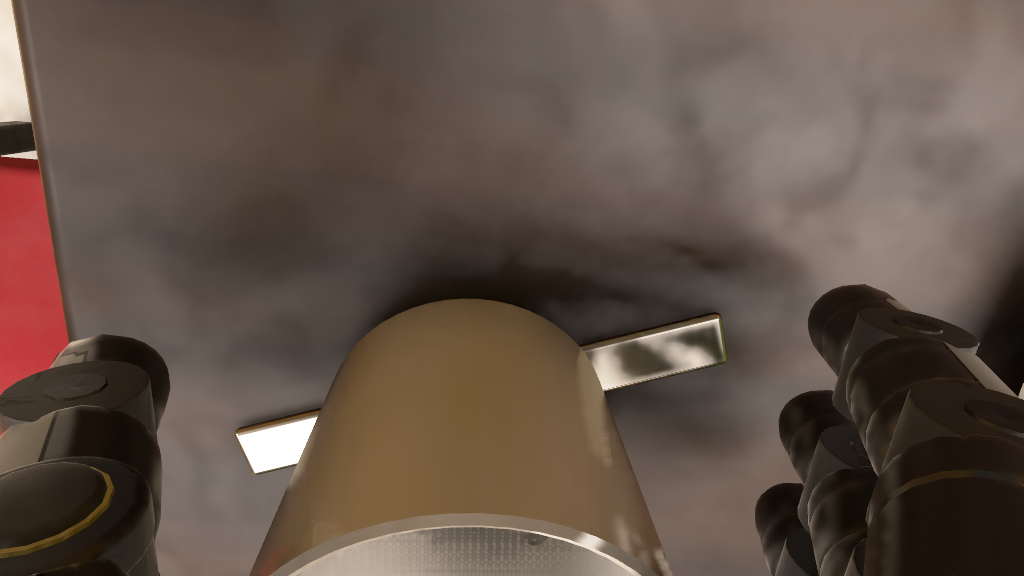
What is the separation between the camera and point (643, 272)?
18.0cm

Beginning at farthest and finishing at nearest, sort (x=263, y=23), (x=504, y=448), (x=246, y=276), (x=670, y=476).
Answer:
(x=670, y=476), (x=246, y=276), (x=263, y=23), (x=504, y=448)

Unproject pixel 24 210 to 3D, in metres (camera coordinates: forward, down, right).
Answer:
(0.466, -0.061, -0.385)

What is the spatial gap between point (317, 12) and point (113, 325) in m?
0.11

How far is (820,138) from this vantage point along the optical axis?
16.8 centimetres

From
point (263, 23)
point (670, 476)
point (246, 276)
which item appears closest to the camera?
point (263, 23)

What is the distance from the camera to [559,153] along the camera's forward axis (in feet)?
0.55

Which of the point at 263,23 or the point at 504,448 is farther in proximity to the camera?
the point at 263,23

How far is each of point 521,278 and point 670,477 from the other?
9.0 centimetres

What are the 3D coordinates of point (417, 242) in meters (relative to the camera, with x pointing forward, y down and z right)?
(0.175, -0.013, -0.028)

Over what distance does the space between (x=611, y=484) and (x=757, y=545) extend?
13.4cm

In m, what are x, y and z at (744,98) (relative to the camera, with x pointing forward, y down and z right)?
(0.164, -0.053, 0.065)

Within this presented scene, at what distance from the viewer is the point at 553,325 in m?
0.17

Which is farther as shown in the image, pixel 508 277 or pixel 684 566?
pixel 684 566

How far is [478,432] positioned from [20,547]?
69mm

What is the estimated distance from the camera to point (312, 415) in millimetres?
189

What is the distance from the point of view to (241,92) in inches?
6.30

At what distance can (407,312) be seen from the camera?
166 millimetres

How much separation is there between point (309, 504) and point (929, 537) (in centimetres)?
9.4

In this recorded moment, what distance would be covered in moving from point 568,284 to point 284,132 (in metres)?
0.09

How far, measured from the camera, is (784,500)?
163 millimetres

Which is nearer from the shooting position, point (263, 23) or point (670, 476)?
point (263, 23)

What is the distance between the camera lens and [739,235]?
0.581ft
